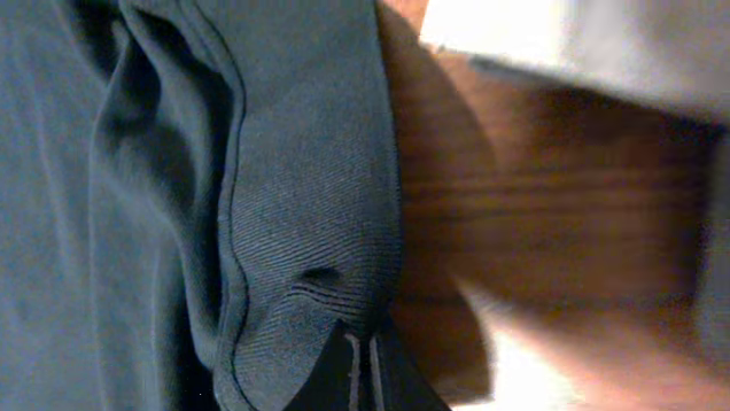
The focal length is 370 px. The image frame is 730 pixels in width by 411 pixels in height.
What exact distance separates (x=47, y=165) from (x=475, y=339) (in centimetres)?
22.9

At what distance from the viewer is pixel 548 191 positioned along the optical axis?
0.350 ft

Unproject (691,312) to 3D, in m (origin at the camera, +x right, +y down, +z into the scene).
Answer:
(0.083, 0.027, 0.094)

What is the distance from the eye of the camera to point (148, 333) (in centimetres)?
16.6

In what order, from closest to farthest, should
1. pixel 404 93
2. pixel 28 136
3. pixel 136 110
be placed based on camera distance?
pixel 404 93 → pixel 136 110 → pixel 28 136

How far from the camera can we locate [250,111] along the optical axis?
0.469 feet

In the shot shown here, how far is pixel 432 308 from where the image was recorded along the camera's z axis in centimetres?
12.0

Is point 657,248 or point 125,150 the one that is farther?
point 125,150

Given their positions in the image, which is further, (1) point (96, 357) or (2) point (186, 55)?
(1) point (96, 357)

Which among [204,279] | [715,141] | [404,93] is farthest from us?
[204,279]

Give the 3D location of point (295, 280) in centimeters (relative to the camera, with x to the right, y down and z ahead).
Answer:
(-2.3, 2.5, 12.5)

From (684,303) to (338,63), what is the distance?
0.402 feet

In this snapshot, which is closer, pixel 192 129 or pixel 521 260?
pixel 521 260

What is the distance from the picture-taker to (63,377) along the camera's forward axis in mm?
194

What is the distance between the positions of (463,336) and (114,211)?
163mm

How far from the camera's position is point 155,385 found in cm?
16.1

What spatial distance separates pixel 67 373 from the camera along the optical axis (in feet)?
0.633

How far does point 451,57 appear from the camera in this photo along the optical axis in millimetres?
117

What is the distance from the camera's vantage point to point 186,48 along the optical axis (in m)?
0.156

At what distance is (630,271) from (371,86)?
9.3 centimetres

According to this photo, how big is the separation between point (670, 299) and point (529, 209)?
0.133 ft

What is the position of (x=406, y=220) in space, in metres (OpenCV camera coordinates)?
(0.014, 0.005, 0.123)

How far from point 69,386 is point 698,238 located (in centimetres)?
27.2
